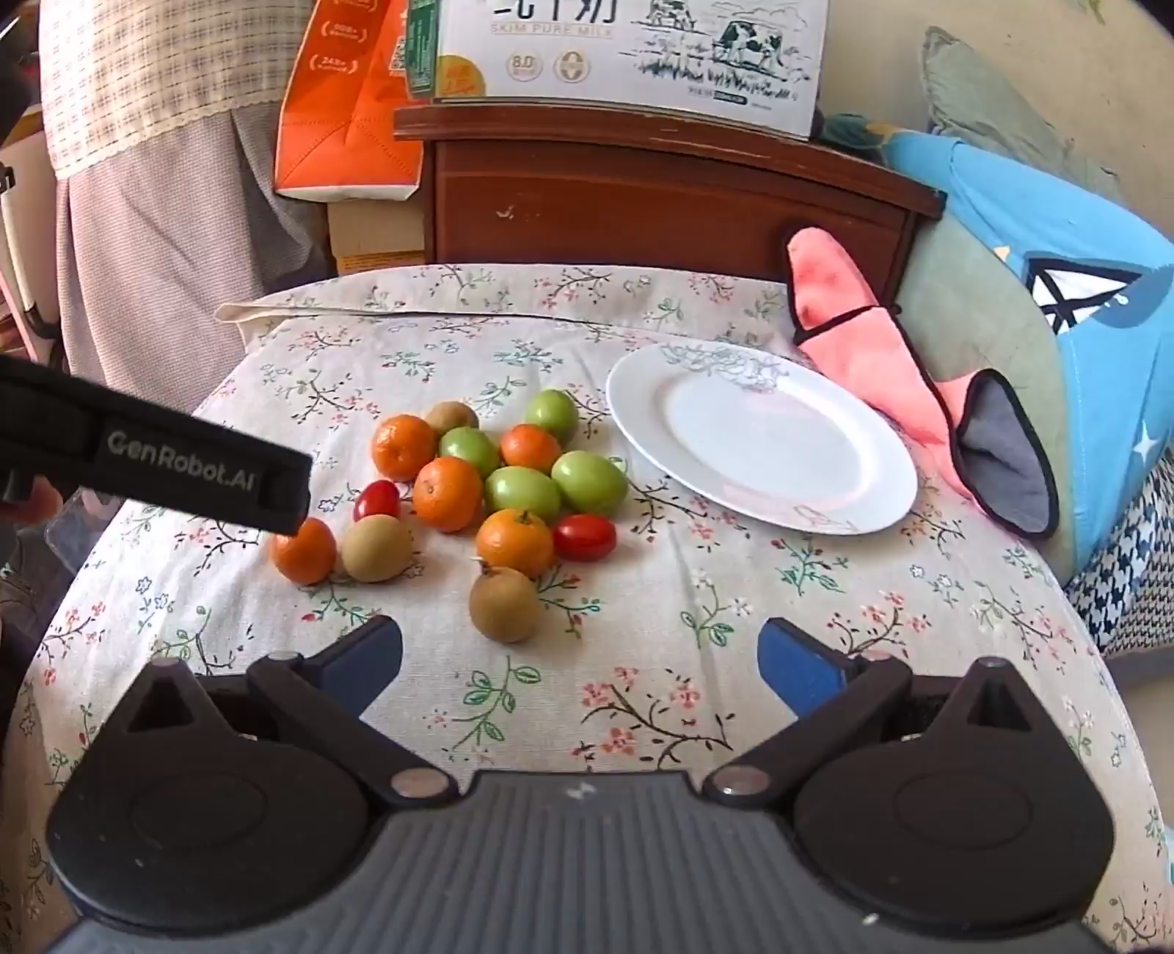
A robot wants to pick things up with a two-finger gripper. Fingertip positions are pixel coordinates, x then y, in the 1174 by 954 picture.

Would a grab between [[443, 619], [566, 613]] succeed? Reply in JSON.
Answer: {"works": true}

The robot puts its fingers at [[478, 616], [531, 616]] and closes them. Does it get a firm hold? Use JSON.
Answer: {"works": false, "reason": "too_narrow"}

